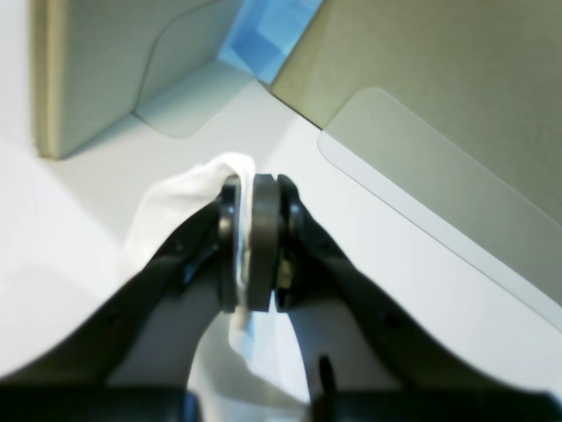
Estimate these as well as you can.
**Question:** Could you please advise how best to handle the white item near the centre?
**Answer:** Pinch a fold and lift gently

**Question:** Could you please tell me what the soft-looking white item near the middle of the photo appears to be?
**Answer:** A piece of white fabric

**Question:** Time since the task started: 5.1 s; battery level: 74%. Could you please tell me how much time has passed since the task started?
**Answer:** It has been 5.1 seconds since the task started.

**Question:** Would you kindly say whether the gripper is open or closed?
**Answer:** The gripper appears to be closed.

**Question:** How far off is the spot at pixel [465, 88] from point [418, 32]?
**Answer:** 8.0 centimetres

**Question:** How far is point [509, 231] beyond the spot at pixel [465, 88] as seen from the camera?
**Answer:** 9.4 centimetres

